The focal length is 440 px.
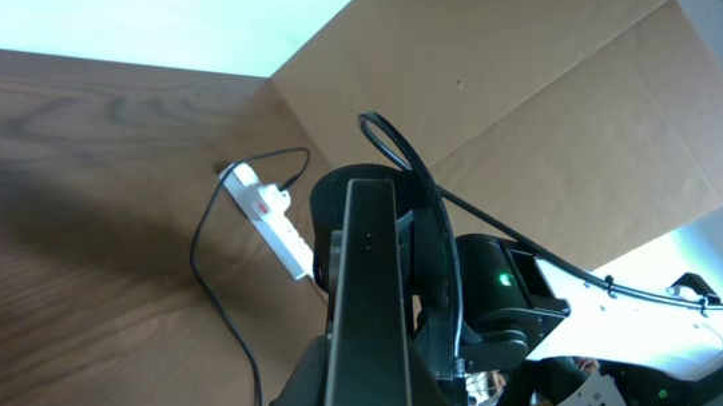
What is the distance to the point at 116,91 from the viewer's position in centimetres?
60.7

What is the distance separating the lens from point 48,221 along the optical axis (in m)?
0.419

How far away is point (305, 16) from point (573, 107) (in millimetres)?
600

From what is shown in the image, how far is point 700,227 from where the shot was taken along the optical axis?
2.789 metres

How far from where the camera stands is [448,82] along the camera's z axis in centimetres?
96.2

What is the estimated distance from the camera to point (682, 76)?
0.830m

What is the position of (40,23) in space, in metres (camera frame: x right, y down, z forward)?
(-0.364, -0.204, 0.500)

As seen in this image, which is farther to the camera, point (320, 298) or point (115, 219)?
point (320, 298)

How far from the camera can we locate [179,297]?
0.489 meters

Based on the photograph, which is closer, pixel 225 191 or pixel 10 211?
pixel 10 211

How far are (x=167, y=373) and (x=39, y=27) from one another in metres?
0.416

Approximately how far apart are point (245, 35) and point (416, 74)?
1.233ft

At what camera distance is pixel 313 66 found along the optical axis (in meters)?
1.048

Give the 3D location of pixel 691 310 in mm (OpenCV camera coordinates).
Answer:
(247, 81, 313)

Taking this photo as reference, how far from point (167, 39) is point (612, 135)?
86.2 cm

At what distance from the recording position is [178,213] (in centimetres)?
56.5

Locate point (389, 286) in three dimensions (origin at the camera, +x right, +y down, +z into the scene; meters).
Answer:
(0.006, 0.016, 0.085)

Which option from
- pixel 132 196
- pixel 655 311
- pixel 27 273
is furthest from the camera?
pixel 132 196

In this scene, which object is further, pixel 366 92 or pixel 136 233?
pixel 366 92

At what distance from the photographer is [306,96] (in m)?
1.072

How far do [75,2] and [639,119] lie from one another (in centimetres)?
97.2

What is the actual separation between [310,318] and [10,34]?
19.98 inches

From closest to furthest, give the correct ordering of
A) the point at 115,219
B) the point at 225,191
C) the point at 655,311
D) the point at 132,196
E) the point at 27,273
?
the point at 655,311 → the point at 27,273 → the point at 115,219 → the point at 132,196 → the point at 225,191
